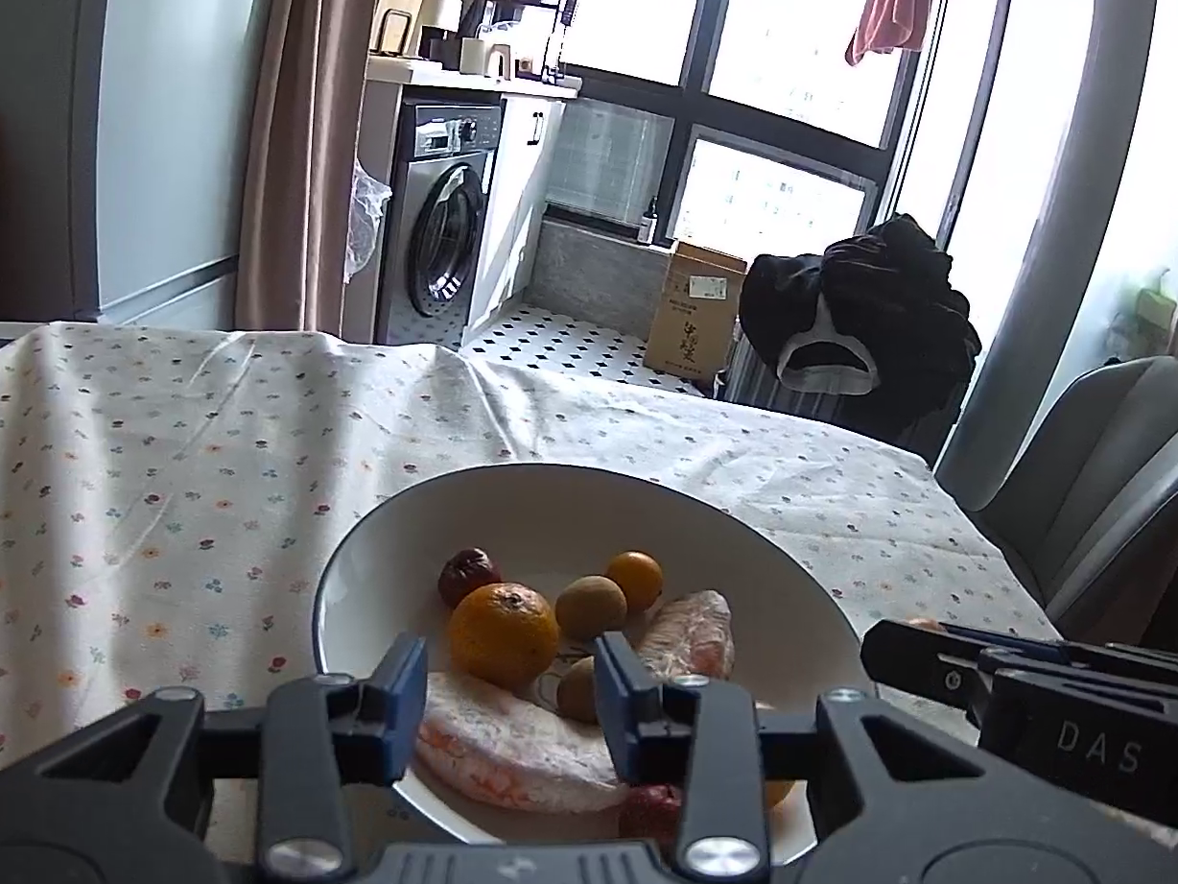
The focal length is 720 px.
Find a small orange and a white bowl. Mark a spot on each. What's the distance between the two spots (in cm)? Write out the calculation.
Small orange: pixel (503, 633), depth ≈ 23.8 cm
White bowl: pixel (551, 525), depth ≈ 31.1 cm
Difference in the image plane ≈ 3.8 cm
Depth difference = 31.1 - 23.8 = 7.3 cm
Straight-line distance = √(difference in the image plane² + depth difference²) = √(3.8² + 7.3²) = 8.2 cm
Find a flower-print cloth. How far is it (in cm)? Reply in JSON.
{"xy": [103, 516], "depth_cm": 28.5}
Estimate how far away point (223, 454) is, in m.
0.349
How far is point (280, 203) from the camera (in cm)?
108.4
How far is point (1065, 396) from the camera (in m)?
0.953
